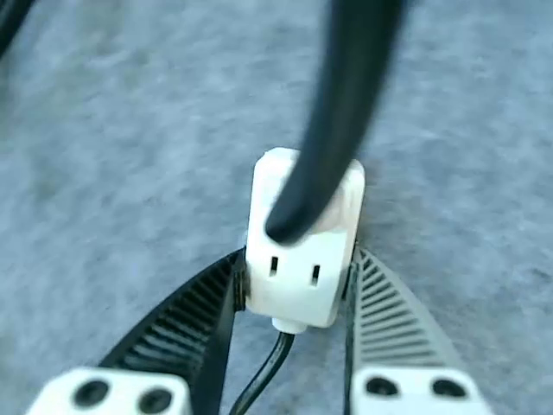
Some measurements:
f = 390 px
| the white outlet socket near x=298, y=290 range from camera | 5 inches |
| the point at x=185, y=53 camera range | 5 inches |
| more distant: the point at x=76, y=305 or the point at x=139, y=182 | the point at x=76, y=305 |
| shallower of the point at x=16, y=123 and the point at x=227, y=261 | the point at x=227, y=261 |
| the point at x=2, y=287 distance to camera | 7 inches |
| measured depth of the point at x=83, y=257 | 6 inches |
